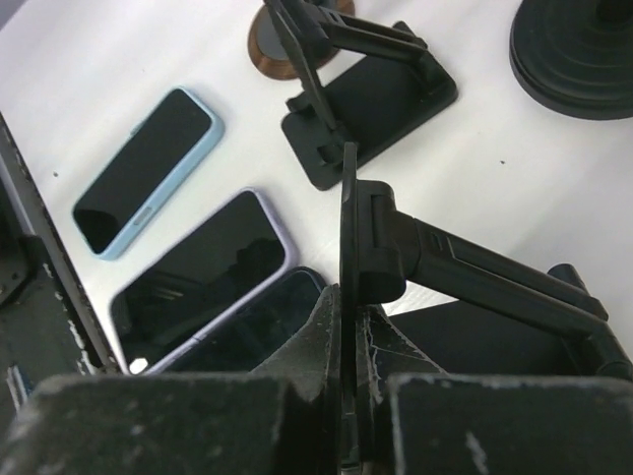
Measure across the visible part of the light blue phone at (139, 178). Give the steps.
True size ≈ 14.8 cm
Edge pixels: (86, 240), (204, 103)
Size in pixels = √((204 − 86)² + (240 − 103)²) = 181 px
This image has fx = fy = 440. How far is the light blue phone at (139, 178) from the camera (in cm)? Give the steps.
Distance = focal length × true size ÷ size in pixels = 440 × 14.8 ÷ 181 = 36.0 cm
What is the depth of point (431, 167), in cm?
27.7
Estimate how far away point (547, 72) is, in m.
0.25
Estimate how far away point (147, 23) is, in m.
0.43
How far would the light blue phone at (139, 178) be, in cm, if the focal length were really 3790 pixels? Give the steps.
Distance = focal length × true size ÷ size in pixels = 3790 × 14.8 ÷ 181 = 309.9 cm
